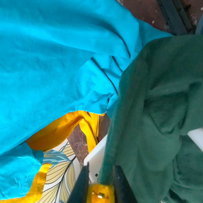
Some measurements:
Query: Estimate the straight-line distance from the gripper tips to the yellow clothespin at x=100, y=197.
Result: about 1.8 cm
